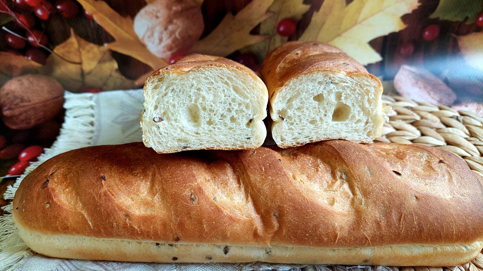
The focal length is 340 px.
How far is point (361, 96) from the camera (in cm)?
23.0
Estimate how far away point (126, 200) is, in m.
0.223
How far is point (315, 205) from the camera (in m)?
0.217
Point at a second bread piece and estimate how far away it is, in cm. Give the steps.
Pixel: (204, 106)
Endpoints: (145, 109), (266, 102)
Apparent span = sqrt((266 - 145)**2 + (109 - 102)**2) = 121 px
Actual span ~ 8.0 cm
Depth = focal length * actual span / apparent span = 340 * 8.0 / 121 = 22.5 cm
